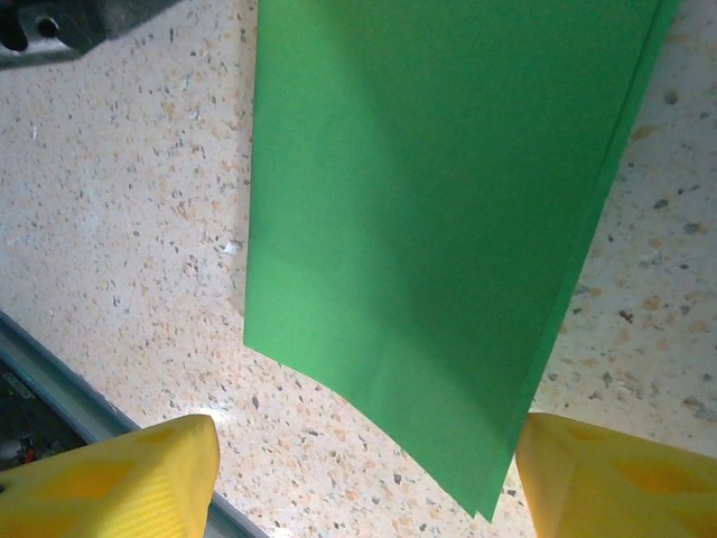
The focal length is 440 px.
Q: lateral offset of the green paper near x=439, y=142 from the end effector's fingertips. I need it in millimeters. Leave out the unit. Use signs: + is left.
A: -17
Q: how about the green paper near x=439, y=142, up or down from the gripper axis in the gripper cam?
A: up
